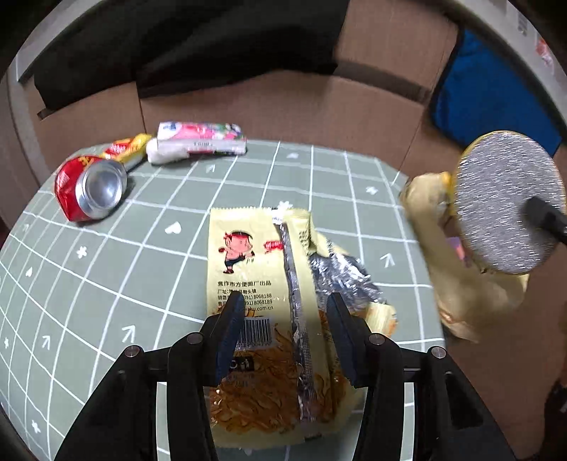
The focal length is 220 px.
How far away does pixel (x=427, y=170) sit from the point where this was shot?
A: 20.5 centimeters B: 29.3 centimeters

B

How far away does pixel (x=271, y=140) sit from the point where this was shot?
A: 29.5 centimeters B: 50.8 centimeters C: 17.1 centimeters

A

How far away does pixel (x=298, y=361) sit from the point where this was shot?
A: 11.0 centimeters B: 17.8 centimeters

A

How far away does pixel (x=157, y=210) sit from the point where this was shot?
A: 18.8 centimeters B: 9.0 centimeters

A

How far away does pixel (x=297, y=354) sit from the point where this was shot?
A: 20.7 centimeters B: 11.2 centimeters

B

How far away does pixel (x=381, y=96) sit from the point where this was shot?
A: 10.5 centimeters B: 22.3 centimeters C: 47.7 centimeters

B

